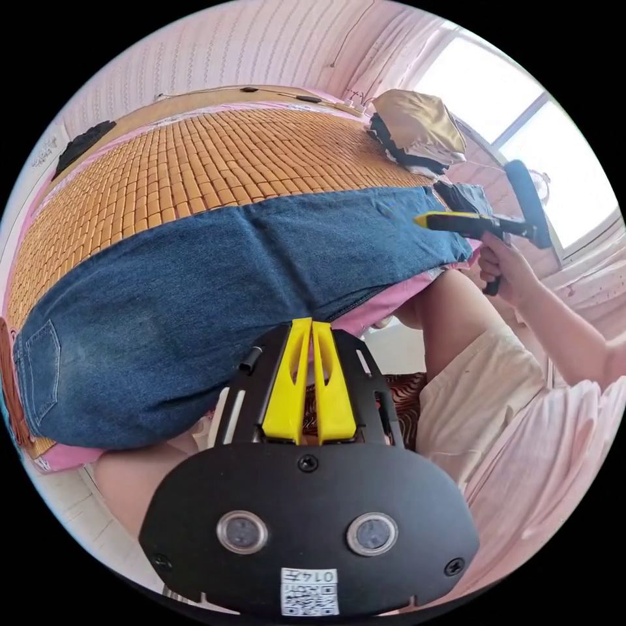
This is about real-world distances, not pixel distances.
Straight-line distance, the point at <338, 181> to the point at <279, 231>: 303 mm.
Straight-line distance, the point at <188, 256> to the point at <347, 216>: 342 mm.
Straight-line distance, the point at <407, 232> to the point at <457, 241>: 349 mm.
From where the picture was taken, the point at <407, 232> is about 443 mm away.
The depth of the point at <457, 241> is 572 mm.
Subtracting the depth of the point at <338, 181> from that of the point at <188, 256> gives -193 mm.
